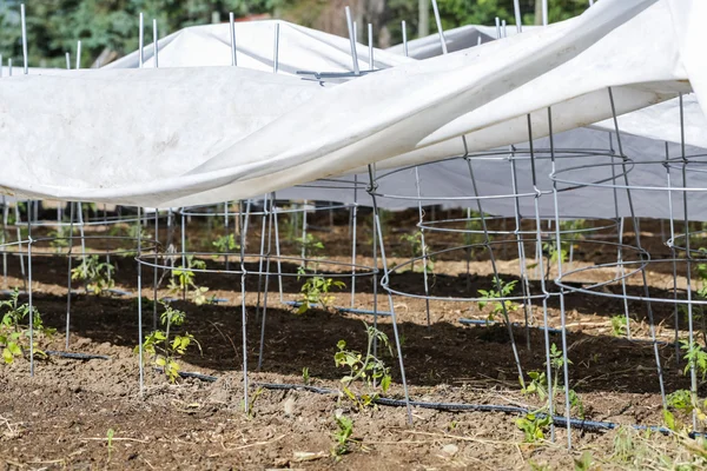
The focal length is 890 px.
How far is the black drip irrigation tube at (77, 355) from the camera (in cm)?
455.3
